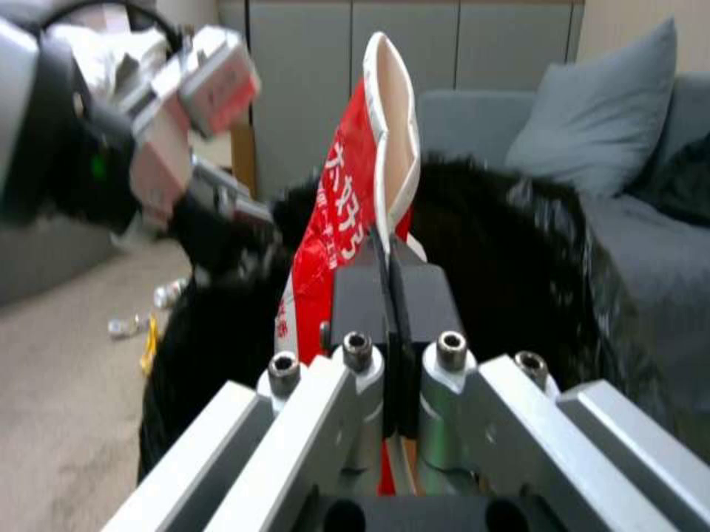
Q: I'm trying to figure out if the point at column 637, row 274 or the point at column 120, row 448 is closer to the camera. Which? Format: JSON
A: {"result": "point at column 637, row 274"}
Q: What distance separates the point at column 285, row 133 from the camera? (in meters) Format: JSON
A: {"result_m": 1.941}
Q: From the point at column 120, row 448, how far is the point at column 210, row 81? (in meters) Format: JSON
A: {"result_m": 0.610}
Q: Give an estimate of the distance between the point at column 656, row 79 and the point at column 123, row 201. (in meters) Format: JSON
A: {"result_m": 1.270}
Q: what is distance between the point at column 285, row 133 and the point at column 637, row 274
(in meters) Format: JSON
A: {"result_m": 1.715}
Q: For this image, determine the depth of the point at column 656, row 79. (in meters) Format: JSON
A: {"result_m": 0.976}
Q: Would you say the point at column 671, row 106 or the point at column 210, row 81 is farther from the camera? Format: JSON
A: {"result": "point at column 671, row 106"}
